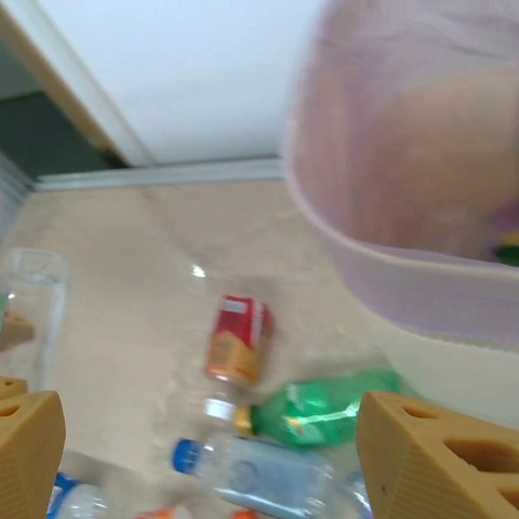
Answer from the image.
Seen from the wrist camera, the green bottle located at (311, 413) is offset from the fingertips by 0.09 m right.
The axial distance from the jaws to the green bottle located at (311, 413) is 0.21 m.
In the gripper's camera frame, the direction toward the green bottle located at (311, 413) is down.
